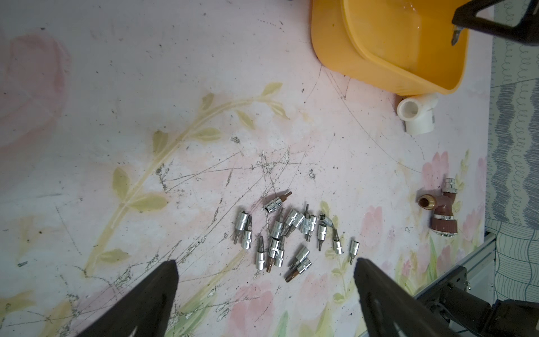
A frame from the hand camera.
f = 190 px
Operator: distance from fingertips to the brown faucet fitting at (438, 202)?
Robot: 16.5 in
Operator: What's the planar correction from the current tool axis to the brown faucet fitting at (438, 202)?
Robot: 12.9 in to the right and 5.3 in down
